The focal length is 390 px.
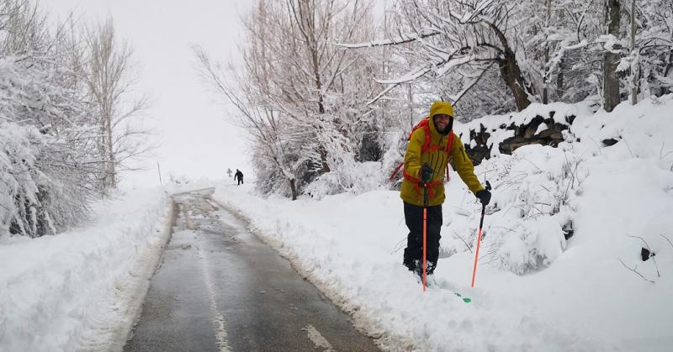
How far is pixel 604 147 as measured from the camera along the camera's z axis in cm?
639

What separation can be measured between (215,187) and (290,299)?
32893mm

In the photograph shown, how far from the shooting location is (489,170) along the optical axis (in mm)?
7059

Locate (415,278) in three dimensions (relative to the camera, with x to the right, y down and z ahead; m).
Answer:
(0.95, 1.24, 4.79)

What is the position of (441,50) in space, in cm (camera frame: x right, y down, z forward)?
(230, -275, 867)

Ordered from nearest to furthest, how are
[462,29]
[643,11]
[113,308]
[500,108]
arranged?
[113,308] → [643,11] → [462,29] → [500,108]

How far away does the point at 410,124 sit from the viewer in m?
12.8

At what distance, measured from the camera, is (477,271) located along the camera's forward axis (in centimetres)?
534

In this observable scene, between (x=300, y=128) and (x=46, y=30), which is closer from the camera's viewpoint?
(x=46, y=30)

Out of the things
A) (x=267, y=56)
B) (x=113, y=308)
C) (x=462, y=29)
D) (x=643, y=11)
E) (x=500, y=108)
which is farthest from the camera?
(x=267, y=56)

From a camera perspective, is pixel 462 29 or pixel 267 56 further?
pixel 267 56

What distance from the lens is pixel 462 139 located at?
10320 millimetres

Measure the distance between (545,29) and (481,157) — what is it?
313 centimetres

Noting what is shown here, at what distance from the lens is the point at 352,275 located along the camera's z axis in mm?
5691

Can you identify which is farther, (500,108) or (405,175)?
(500,108)

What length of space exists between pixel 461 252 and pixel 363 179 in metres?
7.28

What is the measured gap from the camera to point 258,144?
18.1 m

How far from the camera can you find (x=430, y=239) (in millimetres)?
4859

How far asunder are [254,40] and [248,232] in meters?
7.79

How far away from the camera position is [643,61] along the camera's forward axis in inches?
272

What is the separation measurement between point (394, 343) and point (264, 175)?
58.8 feet

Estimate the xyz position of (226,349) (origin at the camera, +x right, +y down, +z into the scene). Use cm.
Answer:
(-106, 167, 379)

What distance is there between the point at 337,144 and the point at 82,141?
7.36 meters
